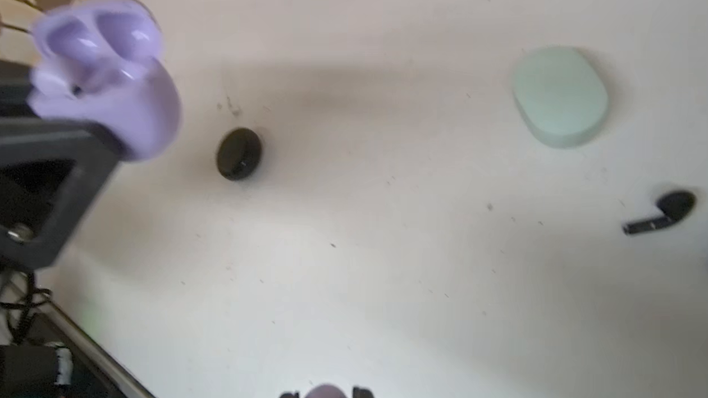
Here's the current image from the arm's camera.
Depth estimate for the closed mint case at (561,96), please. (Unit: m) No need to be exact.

0.22 metres from the camera.

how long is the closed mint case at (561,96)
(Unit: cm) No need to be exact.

I'd say 6 centimetres.

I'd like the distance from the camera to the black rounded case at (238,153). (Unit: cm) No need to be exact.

Approximately 35 centimetres.

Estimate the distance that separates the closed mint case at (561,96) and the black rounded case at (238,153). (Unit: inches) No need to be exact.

10 inches or so.

